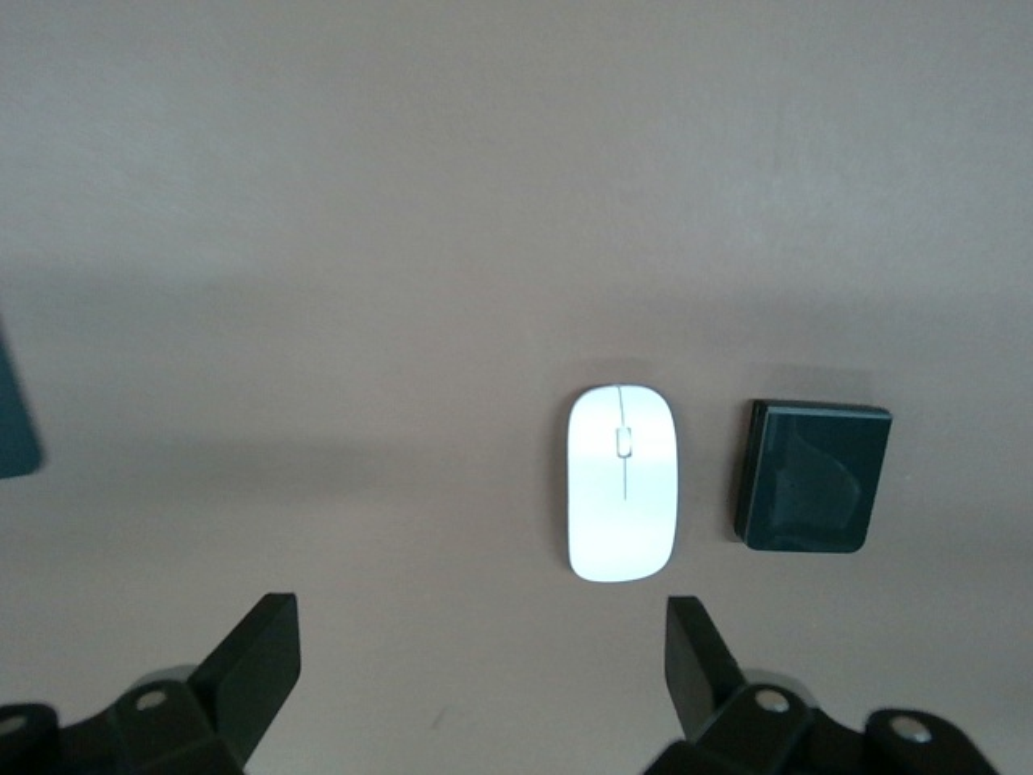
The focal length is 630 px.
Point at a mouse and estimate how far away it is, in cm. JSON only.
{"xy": [622, 443], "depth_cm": 31.6}
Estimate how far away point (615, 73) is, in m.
0.295
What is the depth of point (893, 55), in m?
0.301
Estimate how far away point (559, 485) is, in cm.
34.4
